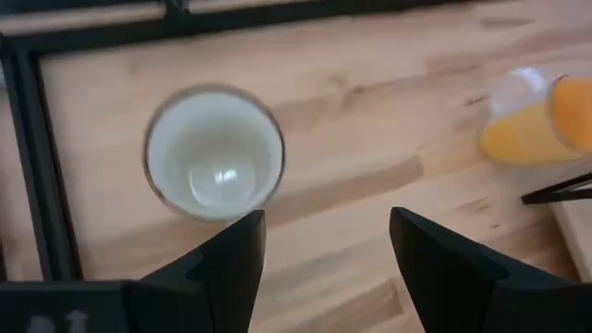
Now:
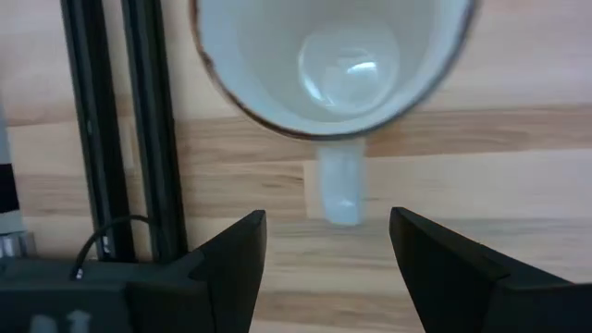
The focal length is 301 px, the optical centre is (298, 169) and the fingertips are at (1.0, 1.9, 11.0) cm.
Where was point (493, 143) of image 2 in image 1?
[316, 208]
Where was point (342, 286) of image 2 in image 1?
out of view
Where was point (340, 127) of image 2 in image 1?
[227, 212]
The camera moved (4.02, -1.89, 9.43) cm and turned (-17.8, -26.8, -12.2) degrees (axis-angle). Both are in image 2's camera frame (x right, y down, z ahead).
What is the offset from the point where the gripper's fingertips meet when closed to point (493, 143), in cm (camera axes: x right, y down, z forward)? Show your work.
In image 1: (316, 208)
Lens distortion: small, but the parallax is too slight for a reliable depth
Depth by eye ≈ 19.3 cm
Right of the camera ≈ 12.7 cm
Down from the camera ≈ -1.7 cm
From the fingertips = (right, down, depth) - fingertips = (12.7, -1.7, 19.3) - (1.0, 1.9, 11.0) = (11.7, -3.6, 8.3) cm
If I closed now, would that point be between the fingertips? no
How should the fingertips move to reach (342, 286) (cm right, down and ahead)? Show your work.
In image 1: out of view, so can't triangulate
Depth by eye ≈ 22.4 cm
Right of the camera = (x - centre x) * depth / focal length = (342 - 298) * 22.4 / 301 = 3.3 cm
Down from the camera = (y - centre y) * depth / focal length = (286 - 169) * 22.4 / 301 = 8.7 cm
From the fingertips = (right, down, depth) - fingertips = (3.3, 8.7, 22.4) - (1.0, 1.9, 11.0) = (2.3, 6.8, 11.4) cm
If I closed now, would that point be between the fingertips? no
